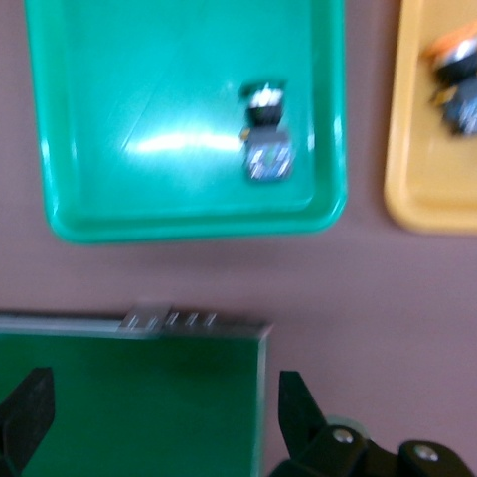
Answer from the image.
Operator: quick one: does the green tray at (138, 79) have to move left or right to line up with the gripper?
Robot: Right.
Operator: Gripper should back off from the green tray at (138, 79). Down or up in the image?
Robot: Down.
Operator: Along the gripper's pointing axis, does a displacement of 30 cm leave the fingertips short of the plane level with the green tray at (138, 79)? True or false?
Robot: False.
